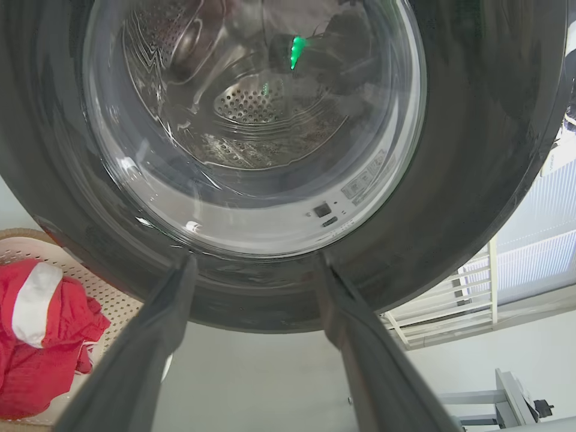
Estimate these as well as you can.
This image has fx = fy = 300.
measured distance the spot at (71, 318) to the spot at (81, 328) (inches): 1
the spot at (81, 328) z distance from camera (inches): 13
the spot at (26, 403) z-depth (inches): 12
the spot at (29, 357) distance from lens (inches): 13
the spot at (56, 288) camera depth (inches): 12
